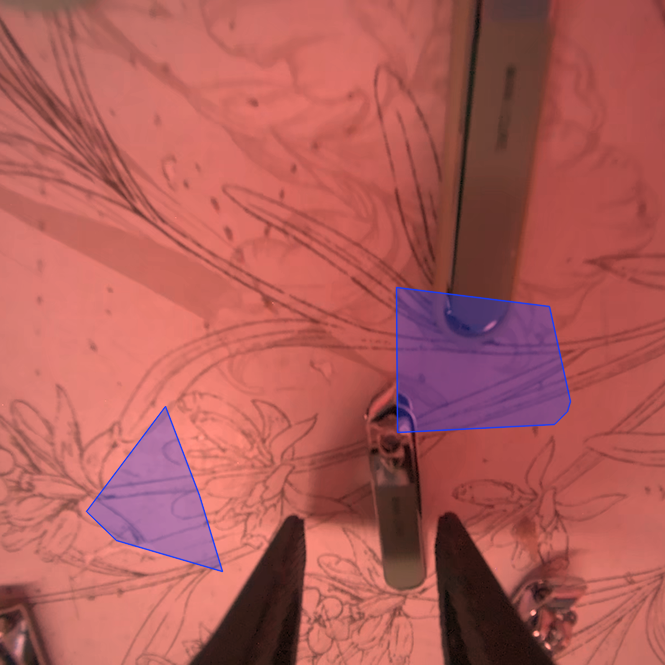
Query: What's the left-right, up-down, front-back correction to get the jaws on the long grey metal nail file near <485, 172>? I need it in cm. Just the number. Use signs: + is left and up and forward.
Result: (-2.3, +8.0, +1.8)
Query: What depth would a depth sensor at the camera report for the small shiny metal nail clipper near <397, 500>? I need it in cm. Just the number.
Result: 9.2
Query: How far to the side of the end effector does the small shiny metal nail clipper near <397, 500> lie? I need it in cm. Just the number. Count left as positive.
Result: -0.6
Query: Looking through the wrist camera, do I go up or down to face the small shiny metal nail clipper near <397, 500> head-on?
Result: up
